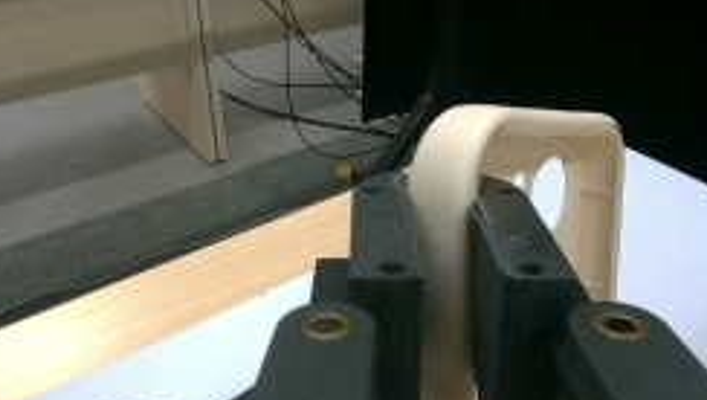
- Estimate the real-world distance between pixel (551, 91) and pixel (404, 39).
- The distance from pixel (551, 91) to pixel (404, 39) is 1.3 feet.
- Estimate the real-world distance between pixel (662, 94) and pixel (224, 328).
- The distance from pixel (662, 94) to pixel (224, 328) is 3.3 feet.
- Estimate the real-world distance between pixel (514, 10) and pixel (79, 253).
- The distance from pixel (514, 10) to pixel (79, 253) is 3.9 feet.
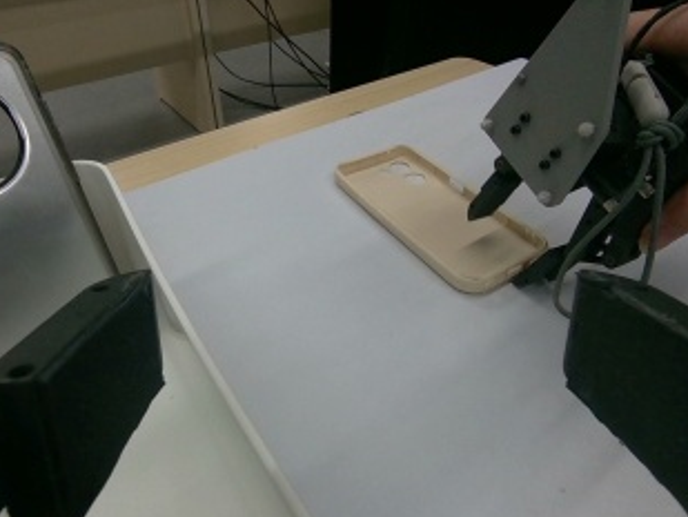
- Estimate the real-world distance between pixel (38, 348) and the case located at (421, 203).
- The distance from pixel (38, 348) to the case located at (421, 203) is 1.1 feet.
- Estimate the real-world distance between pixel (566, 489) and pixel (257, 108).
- The distance from pixel (566, 489) to pixel (257, 108) is 6.5 feet.
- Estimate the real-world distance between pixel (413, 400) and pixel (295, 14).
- The distance from pixel (413, 400) to pixel (295, 14) is 5.7 feet.
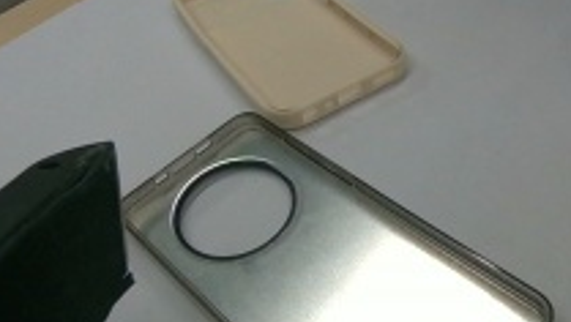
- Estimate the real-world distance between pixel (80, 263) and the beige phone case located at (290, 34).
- The distance from pixel (80, 263) to the beige phone case located at (290, 34) is 0.9 feet.
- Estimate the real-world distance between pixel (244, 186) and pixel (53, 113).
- The distance from pixel (244, 186) to pixel (53, 113) is 0.5 feet.
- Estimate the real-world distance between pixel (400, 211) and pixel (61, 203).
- The distance from pixel (400, 211) to pixel (61, 203) is 0.6 feet.
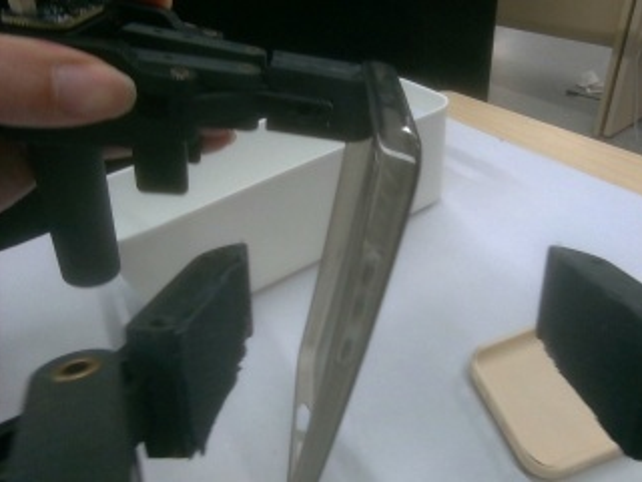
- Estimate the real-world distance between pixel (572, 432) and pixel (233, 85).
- The distance from pixel (572, 432) to pixel (233, 85) is 0.8 feet.
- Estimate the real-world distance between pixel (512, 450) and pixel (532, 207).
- The distance from pixel (512, 450) to pixel (532, 207) is 0.7 feet.
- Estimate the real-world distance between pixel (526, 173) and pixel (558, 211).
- The distance from pixel (526, 173) to pixel (558, 211) is 0.2 feet.
